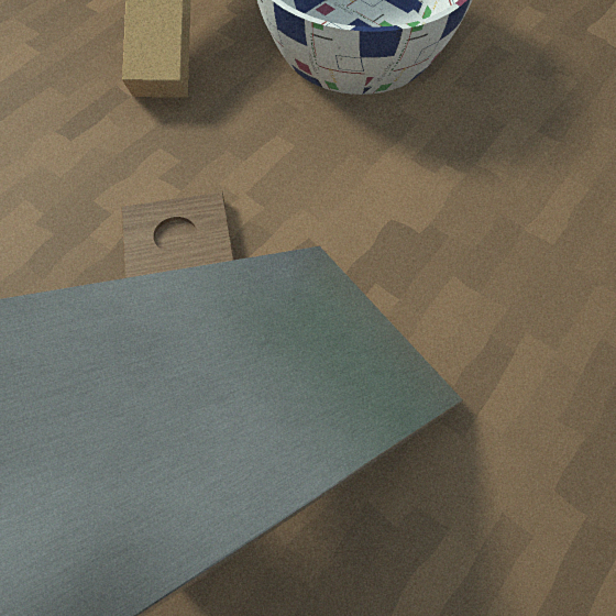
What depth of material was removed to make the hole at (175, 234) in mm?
Approx. 4 mm.
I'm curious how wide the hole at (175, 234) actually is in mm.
Approx. 26 mm.
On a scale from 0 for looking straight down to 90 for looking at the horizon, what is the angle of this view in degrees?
Approx. 28°.
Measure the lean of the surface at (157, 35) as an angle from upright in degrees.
Approx. 67°.
